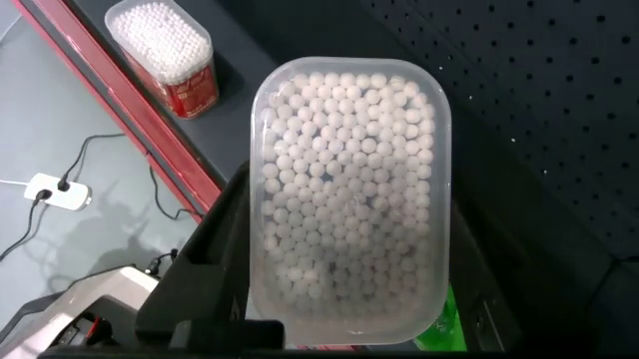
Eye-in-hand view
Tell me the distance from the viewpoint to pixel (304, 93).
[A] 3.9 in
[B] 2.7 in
A
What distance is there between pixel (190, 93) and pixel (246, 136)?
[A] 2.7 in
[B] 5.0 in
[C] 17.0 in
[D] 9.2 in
A
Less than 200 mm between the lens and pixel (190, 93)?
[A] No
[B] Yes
A
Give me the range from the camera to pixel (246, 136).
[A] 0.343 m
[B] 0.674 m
A
